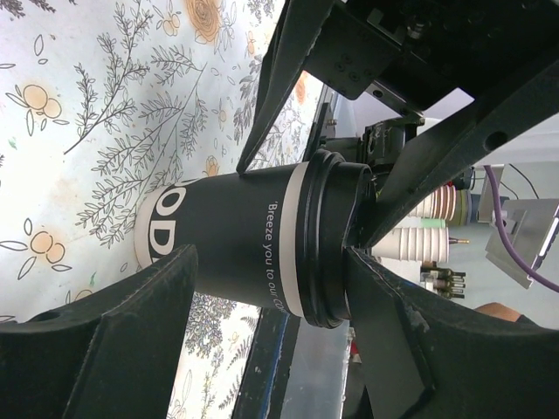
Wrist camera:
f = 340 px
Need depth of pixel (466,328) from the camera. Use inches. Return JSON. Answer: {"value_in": 2.4}
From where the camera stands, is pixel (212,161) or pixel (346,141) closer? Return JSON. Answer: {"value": "pixel (212,161)"}
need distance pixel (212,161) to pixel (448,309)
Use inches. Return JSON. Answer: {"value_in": 8.4}
